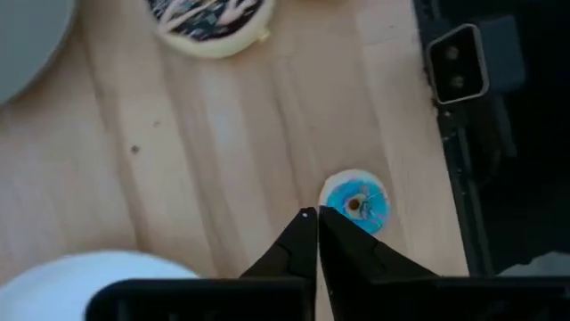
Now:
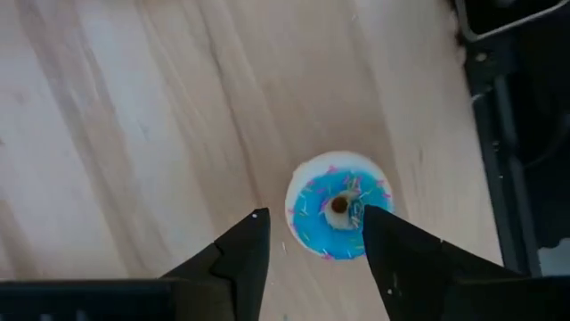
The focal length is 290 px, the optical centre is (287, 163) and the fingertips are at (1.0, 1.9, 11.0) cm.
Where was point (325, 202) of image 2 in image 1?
[346, 201]
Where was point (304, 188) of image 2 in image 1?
[332, 191]
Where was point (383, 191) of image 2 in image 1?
[383, 195]
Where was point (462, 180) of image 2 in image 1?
[436, 192]
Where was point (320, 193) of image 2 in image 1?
[342, 195]
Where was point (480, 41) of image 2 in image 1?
[445, 105]
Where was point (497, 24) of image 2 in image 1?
[454, 97]
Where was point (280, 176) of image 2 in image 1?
[314, 184]
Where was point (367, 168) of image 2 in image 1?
[372, 181]
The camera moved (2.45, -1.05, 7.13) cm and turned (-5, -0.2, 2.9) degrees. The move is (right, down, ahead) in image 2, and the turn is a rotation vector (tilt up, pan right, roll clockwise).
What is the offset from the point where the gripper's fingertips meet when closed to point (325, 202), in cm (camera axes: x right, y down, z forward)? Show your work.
In image 1: (346, 201)
Lens distortion: small
Without the rotation = (346, 201) rotated by (5, 0.2, -2.9) degrees = (348, 172)
Shift in y = 172 - 202 = -30 px
Pixels from centre = 172 - 163 = 9 px
Depth = (focal length * move down - pixels from centre * move ahead) / shift = (290 * (-1.05) - 9 * 7.13) / (-30) = (-304.5 - 64.17) / (-30) = -368.67 / (-30) = 12.3 cm
Right of the camera = (x - centre x) * depth / focal length = (325 - 287) * 12.3 / 290 = 1.6 cm
Down from the camera = (y - centre y) * depth / focal length = (202 - 163) * 12.3 / 290 = 1.7 cm
From the fingertips = (right, down, depth) - fingertips = (1.6, 1.7, 12.3) - (1.0, 1.9, 11.0) = (0.6, -0.2, 1.3) cm
Between the fingers? maybe
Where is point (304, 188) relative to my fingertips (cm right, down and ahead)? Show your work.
In image 1: (332, 191)
Lens distortion: small
Without the rotation = (332, 191) rotated by (5, 0.2, -2.9) degrees = (334, 163)
Shift in x = 334 - 304 = 30 px
Pixels from centre = 334 - 287 = 47 px
Depth = (focal length * move right - pixels from centre * move ahead) / shift = (290 * 2.45 - 47 * 7.13) / 30 = (710.5 - 335.11) / 30 = 375.39 / 30 = 12.5 cm
Right of the camera = (x - centre x) * depth / focal length = (304 - 287) * 12.5 / 290 = 0.7 cm
Down from the camera = (y - centre y) * depth / focal length = (188 - 163) * 12.5 / 290 = 1.1 cm
From the fingertips = (right, down, depth) - fingertips = (0.7, 1.1, 12.5) - (1.0, 1.9, 11.0) = (-0.3, -0.8, 1.5) cm
Between the fingers? no
